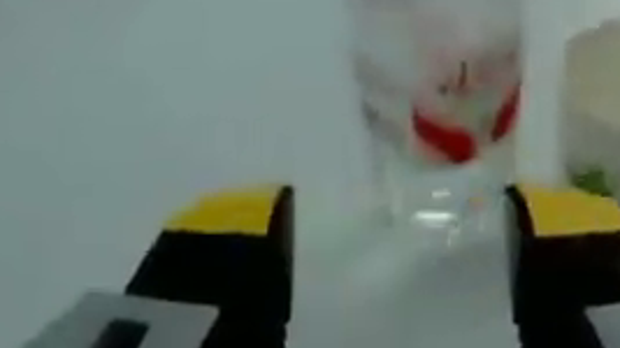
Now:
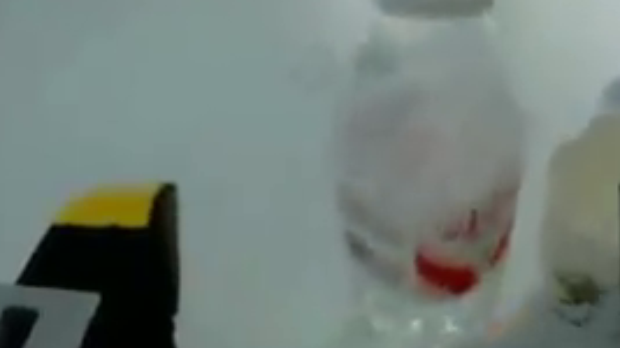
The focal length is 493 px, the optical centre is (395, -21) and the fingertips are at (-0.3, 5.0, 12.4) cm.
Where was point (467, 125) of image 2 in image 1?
out of view
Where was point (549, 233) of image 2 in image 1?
[566, 126]
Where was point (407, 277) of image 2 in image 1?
[408, 138]
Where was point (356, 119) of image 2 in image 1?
out of view
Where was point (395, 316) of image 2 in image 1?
[406, 193]
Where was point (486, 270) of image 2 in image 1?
[488, 140]
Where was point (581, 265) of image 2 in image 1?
[595, 157]
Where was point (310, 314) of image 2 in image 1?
[337, 202]
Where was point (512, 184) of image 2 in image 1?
[511, 49]
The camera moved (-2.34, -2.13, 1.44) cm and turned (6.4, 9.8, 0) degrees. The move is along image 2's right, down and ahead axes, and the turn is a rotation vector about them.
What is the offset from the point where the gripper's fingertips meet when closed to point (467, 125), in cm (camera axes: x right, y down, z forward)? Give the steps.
Same point in image 1: out of view, so can't triangulate
Estimated depth ≈ 12.0 cm
Right of the camera ≈ 1.8 cm
Down from the camera ≈ 3.7 cm
From the fingertips = (right, down, depth) − fingertips = (1.8, 3.7, 12.0) − (-0.3, 5.0, 12.4) = (2.1, -1.3, -0.4) cm
Between the fingers? maybe
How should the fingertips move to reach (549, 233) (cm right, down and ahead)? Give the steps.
Same point in image 1: (566, 126)
Lens distortion: too large to triangulate
Estimated depth ≈ 15.8 cm
Right of the camera ≈ 5.7 cm
Down from the camera ≈ 9.4 cm
From the fingertips = (right, down, depth) − fingertips = (5.7, 9.4, 15.8) − (-0.3, 5.0, 12.4) = (6.0, 4.4, 3.4) cm
Between the fingers? no
